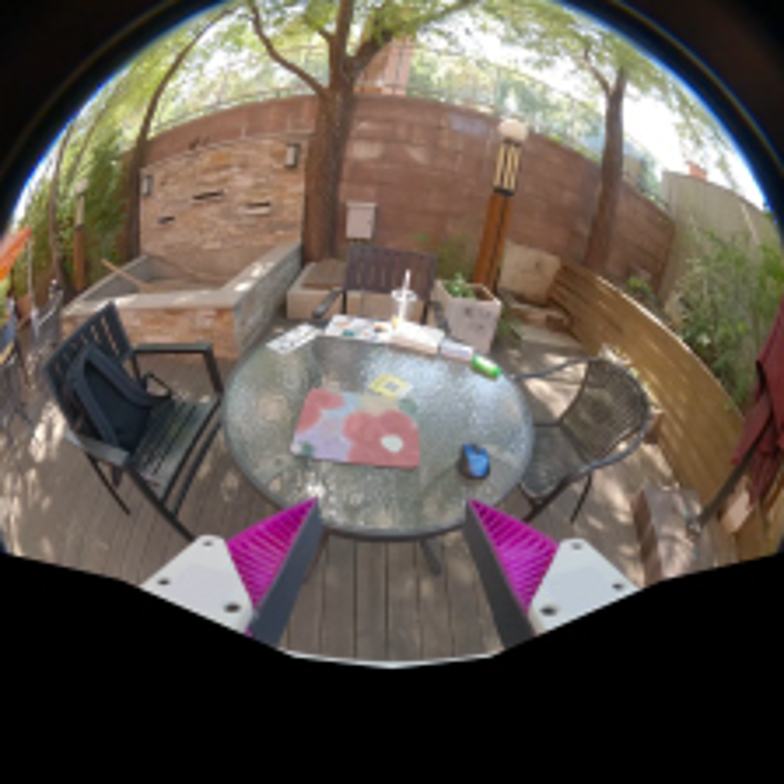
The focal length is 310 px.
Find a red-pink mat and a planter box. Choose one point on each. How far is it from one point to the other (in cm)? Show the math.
Red-pink mat: at (351, 428), depth ≈ 64.2 cm
Planter box: at (467, 316), depth ≈ 212.4 cm
Offset across the image ≈ 87.8 cm
Depth offset = 212.4 - 64.2 = 148.2 cm
Straight-line distance = √(offset across the image² + depth offset²) = √(87.8² + 148.2²) = 172.3 cm
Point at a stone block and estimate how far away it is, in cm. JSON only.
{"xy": [211, 299], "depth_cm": 174.5}
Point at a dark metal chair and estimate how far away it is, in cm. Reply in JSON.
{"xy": [180, 442], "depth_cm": 86.7}
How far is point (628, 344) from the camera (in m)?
2.29
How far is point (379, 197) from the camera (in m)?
3.09
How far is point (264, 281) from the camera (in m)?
2.24
